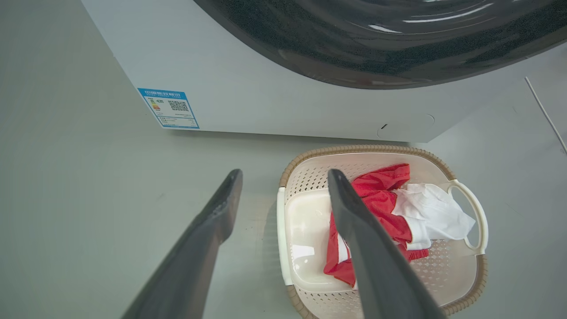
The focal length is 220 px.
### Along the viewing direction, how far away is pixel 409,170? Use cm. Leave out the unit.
35.9

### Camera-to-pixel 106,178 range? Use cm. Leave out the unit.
36.5

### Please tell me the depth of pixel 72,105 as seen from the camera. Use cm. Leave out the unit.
39.1

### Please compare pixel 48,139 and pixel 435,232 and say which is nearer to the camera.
pixel 435,232

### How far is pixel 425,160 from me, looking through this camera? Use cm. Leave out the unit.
34.7

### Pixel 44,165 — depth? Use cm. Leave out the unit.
34.7

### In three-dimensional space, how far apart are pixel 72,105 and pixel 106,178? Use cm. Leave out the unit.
16.8

